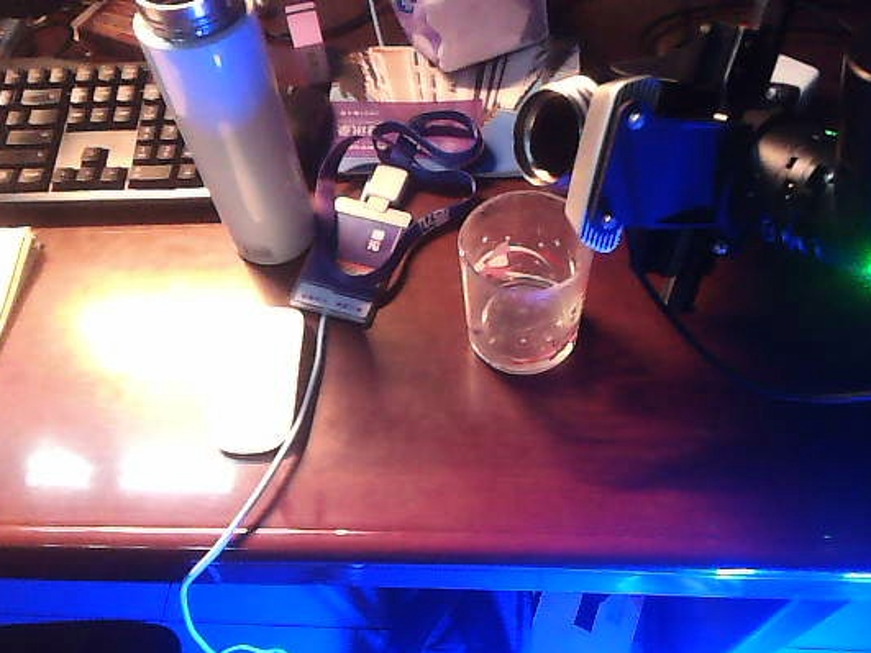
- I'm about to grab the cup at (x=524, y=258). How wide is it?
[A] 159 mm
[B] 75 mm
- [B] 75 mm
